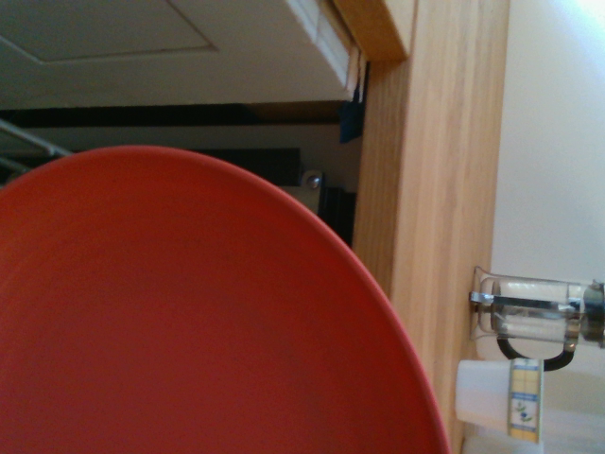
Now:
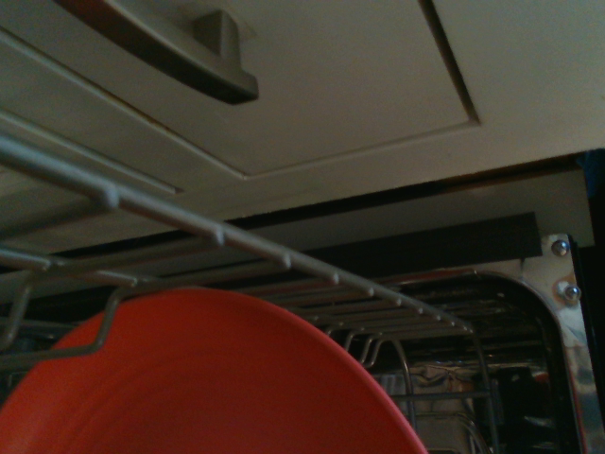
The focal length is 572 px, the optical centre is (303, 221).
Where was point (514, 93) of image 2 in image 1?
[229, 25]
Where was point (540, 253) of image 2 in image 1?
[298, 184]
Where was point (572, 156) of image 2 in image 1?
[332, 105]
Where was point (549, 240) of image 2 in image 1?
[307, 174]
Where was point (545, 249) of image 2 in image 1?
[303, 181]
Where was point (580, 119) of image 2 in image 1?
[303, 64]
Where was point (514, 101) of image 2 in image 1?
[234, 34]
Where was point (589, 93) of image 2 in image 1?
[293, 39]
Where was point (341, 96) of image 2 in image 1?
out of view
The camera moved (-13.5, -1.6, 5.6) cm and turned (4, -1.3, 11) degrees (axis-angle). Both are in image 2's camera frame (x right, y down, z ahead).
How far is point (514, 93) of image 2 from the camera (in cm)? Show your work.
Match in image 1: (229, 25)
Lens distortion: small
Without the rotation = (229, 25) rotated by (-4, 1.3, -11) degrees = (212, 85)
Parallax in x = 212 - 514 = -302 px
Pixels from centre = 212 - 303 = -91 px
Depth = (focal length * move right - pixels from centre * move ahead) / parallax = (572 * (-13.5) - (-91) * 5.6) / (-302) = (-7722 - (-509.6)) / (-302) = -7212.4 / (-302) = 23.9 cm
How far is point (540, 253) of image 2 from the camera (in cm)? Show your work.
Match in image 1: (298, 184)
Lens distortion: small
Without the rotation = (298, 184) rotated by (-4, 1.3, -11) degrees = (308, 224)
Parallax in x = 308 - 540 = -232 px
Pixels from centre = 308 - 303 = 5 px
Depth = (focal length * move right - pixels from centre * move ahead) / parallax = (572 * (-13.5) - 5 * 5.6) / (-232) = (-7722 - 28) / (-232) = -7750 / (-232) = 33.4 cm
